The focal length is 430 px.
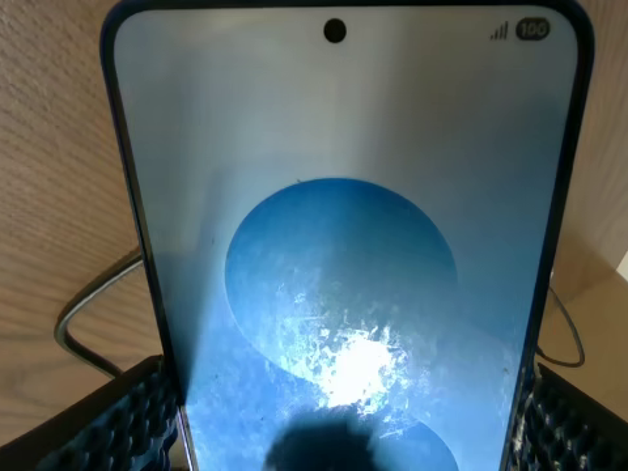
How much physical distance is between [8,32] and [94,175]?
59mm

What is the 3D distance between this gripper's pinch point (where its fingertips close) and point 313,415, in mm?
10

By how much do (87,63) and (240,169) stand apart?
9.9cm

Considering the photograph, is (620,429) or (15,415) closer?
(620,429)

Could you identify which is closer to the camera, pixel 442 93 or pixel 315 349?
pixel 442 93

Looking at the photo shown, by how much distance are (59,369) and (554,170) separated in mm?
291

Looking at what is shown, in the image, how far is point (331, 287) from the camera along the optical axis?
0.084 m

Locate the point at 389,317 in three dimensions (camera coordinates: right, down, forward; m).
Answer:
(0.015, 0.017, 0.086)

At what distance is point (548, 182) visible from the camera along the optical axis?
0.237 ft

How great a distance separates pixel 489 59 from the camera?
6.6 cm

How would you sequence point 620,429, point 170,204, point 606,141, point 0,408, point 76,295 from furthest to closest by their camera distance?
point 606,141, point 0,408, point 76,295, point 170,204, point 620,429

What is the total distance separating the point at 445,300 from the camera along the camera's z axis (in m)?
0.083

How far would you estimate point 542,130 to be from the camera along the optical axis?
69mm

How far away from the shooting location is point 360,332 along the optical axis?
87 millimetres

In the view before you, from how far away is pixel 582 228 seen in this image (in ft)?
1.687

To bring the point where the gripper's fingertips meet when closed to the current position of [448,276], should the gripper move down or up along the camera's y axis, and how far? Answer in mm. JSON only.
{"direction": "up", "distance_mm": 26}

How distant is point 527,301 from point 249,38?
71mm

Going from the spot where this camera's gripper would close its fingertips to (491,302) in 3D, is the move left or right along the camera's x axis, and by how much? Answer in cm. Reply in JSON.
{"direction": "right", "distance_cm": 2.8}

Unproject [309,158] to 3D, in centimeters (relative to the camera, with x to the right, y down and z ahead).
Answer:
(-0.1, -1.4, 7.7)

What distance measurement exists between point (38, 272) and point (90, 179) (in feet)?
0.195

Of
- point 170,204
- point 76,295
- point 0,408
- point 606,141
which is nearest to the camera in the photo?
point 170,204

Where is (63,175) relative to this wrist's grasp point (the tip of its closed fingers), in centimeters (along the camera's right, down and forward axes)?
(-10.3, -5.7, 7.7)

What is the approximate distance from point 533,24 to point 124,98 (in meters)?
0.068

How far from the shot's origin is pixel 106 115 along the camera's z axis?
16.0cm

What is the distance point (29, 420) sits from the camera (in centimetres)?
29.8

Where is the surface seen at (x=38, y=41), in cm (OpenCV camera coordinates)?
(-8.2, -5.8, 13.4)

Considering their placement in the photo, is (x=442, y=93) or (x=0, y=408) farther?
(x=0, y=408)
